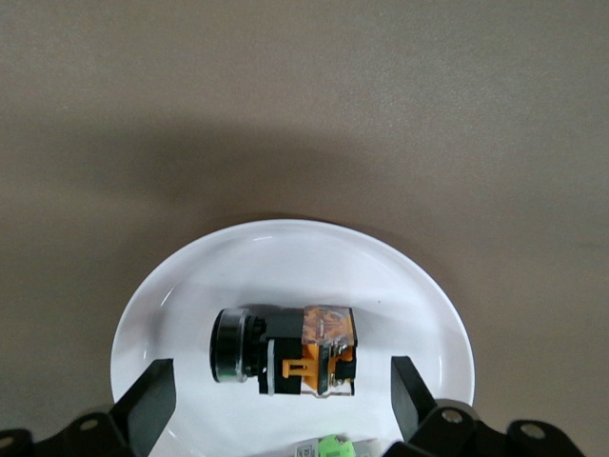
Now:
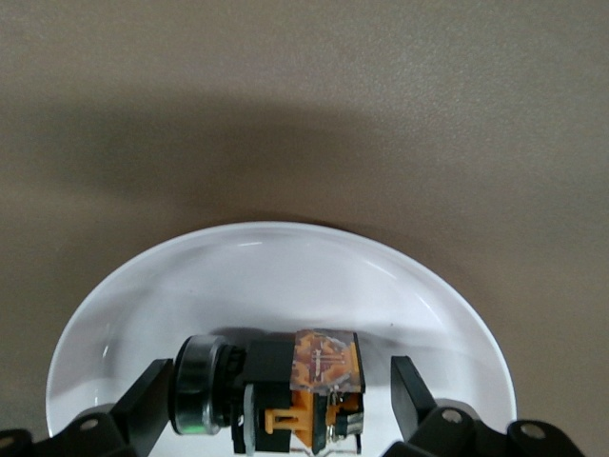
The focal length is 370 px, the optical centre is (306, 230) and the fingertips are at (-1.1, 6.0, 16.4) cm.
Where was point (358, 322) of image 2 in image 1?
[352, 299]
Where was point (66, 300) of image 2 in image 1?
[123, 283]
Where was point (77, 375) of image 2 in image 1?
[133, 340]
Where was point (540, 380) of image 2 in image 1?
[496, 349]
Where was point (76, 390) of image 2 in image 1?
[131, 352]
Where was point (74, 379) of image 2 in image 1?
[131, 343]
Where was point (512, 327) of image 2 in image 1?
[472, 303]
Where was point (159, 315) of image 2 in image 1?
[196, 294]
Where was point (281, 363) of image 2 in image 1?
[294, 327]
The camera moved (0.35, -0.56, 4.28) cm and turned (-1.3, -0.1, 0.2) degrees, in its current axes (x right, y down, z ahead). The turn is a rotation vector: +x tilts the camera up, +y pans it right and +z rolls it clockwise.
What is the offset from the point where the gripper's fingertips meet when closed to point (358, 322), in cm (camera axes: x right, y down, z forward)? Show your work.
Same point in image 1: (352, 299)
Lens distortion: small
With the camera's turn undone = (352, 299) rotated by (1.3, 0.1, -0.2) degrees = (353, 290)
Disparity in y = 290 - 322 = -32 px
Pixels from centre = 290 - 230 = 60 px
Depth = (focal length * move down - pixels from centre * move ahead) / disparity = (370 * (-0.56) - 60 * 4.28) / (-32) = (-207.2 - 256.8) / (-32) = -464 / (-32) = 14.5 cm
Right of the camera = (x - centre x) * depth / focal length = (358 - 306) * 14.5 / 370 = 2.0 cm
Down from the camera = (y - centre y) * depth / focal length = (322 - 230) * 14.5 / 370 = 3.6 cm
Offset = (right, down, depth) - fingertips = (2.0, 3.6, 14.5) - (-1.1, 6.0, 16.4) = (3.1, -2.4, -1.9) cm
Between the fingers? no
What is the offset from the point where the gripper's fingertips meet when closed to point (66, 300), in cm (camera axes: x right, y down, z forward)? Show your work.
Same point in image 1: (123, 283)
Lens distortion: small
With the camera's turn undone = (123, 283) rotated by (1.3, 0.1, -0.2) degrees = (125, 275)
Disparity in x = 125 - 66 = 59 px
Pixels from centre = 125 - 306 = -181 px
Depth = (focal length * move right - pixels from centre * move ahead) / disparity = (370 * 0.35 - (-181) * 4.28) / 59 = (129.5 - (-774.68)) / 59 = 904.18 / 59 = 15.3 cm
Right of the camera ~ -10.1 cm
Down from the camera ~ 2.9 cm
Offset = (right, down, depth) - fingertips = (-10.1, 2.9, 15.3) - (-1.1, 6.0, 16.4) = (-9.0, -3.1, -1.1) cm
Between the fingers? no
